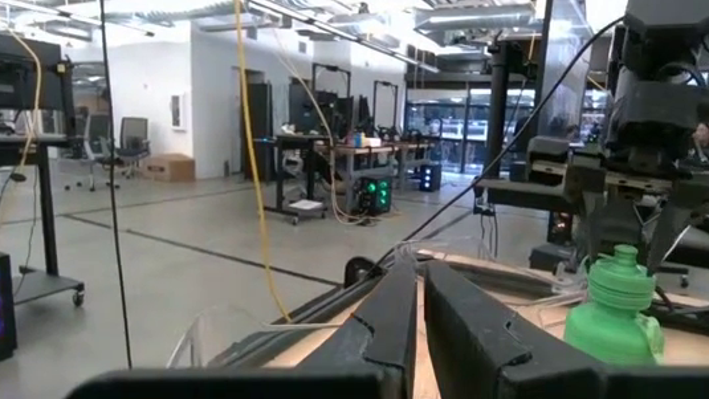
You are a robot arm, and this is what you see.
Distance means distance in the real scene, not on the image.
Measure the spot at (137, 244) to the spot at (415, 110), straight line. 359.8 cm
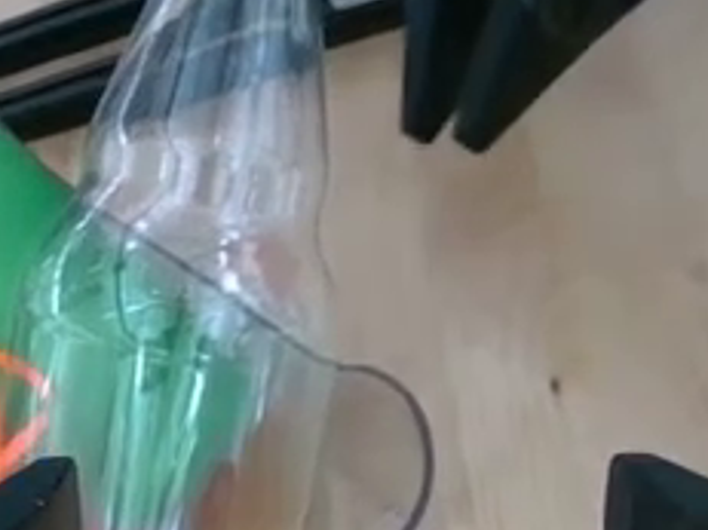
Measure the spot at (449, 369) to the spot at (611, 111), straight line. 12.2 cm
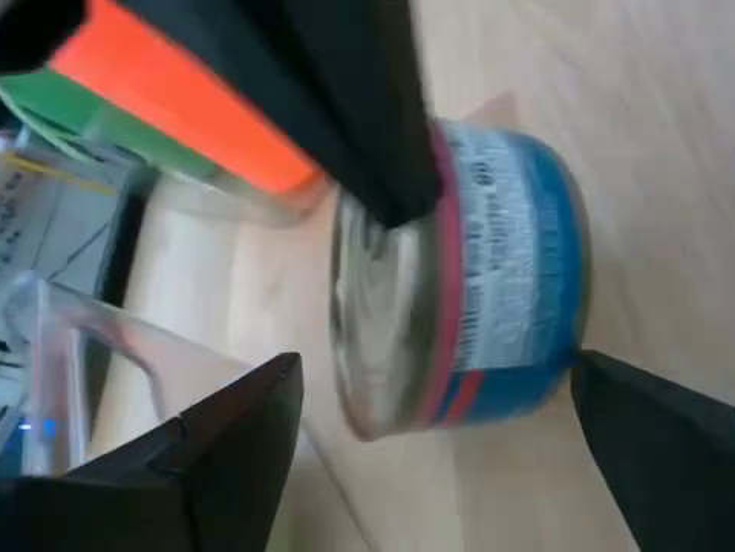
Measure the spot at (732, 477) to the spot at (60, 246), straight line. 440.0 cm
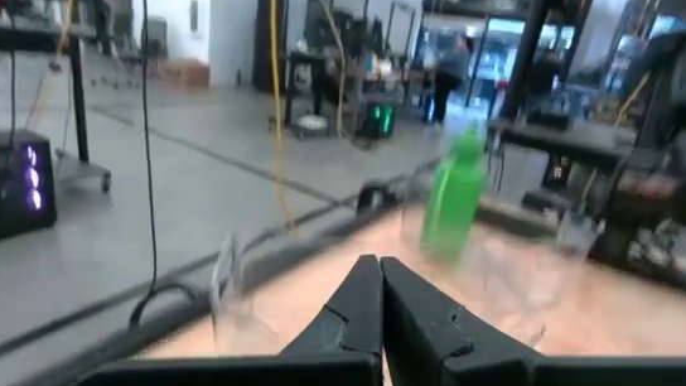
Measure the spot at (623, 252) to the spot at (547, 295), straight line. 21.3 cm
